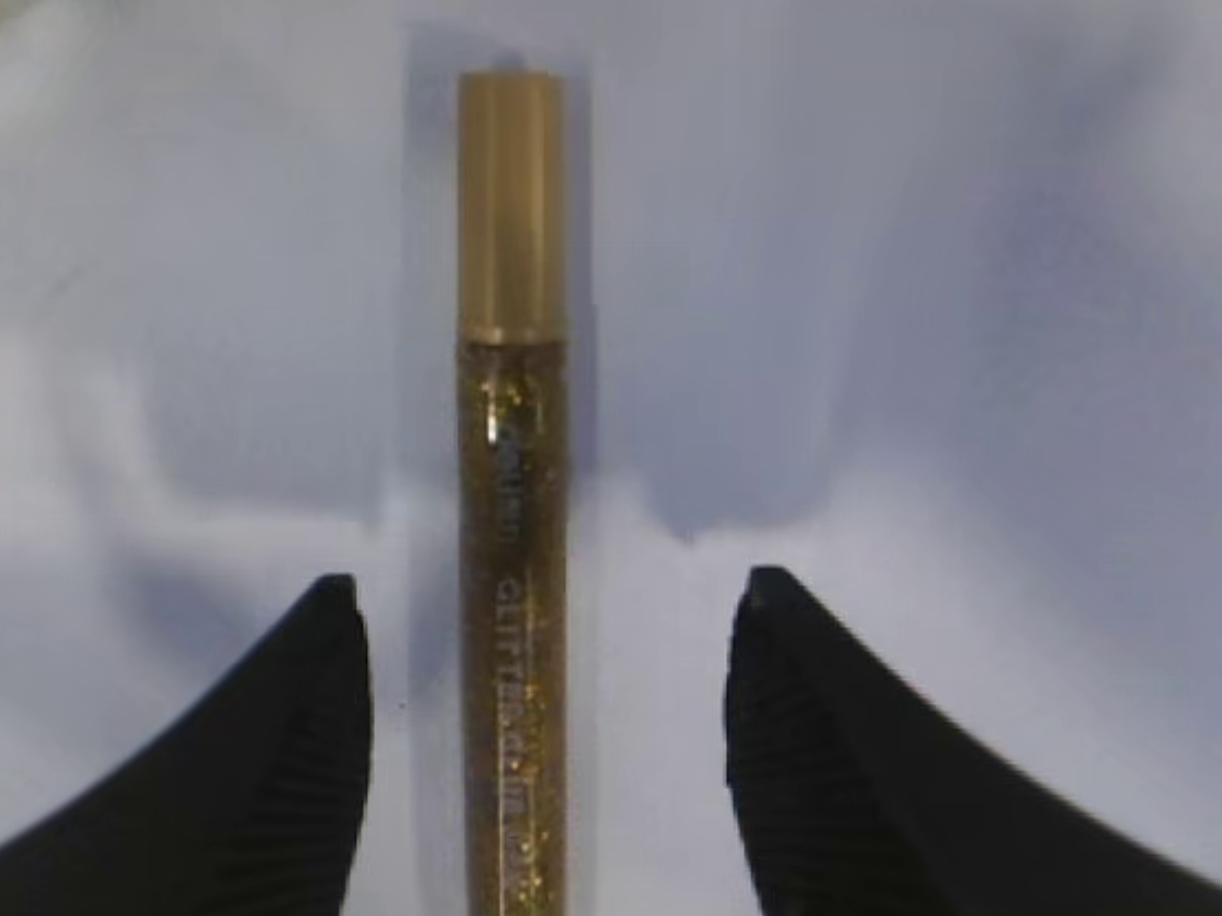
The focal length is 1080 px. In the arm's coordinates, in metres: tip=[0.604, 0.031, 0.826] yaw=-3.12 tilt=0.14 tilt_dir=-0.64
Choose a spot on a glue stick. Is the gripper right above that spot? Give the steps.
Glue stick: at (509, 505)
Going straight down, the gripper lands at: (555, 531)
Error right in the picture: about -0.006 m
Error up in the picture: about 0.004 m
Picture right, in the arm's axes = (cos(yaw), sin(yaw)) = (cos(-3.12), sin(-3.12)) = (-1.000, -0.022)
Picture up, in the arm's axes = (-sin(yaw), cos(yaw)) = (0.022, -1.000)
Move = error right * picture right + error up * picture up = -0.006 * (-1.000, -0.022) + 0.004 * (0.022, -1.000) = (0.006, -0.004) m
Target = tip + move = (0.604, 0.031) + (0.006, -0.004) = (0.610, 0.027) m
Length of the move = sqrt(0.006^2 + (-0.004)^2) = 0.007 m
Lined up (within 0.02 m)? 0.007 < 0.02, so yes
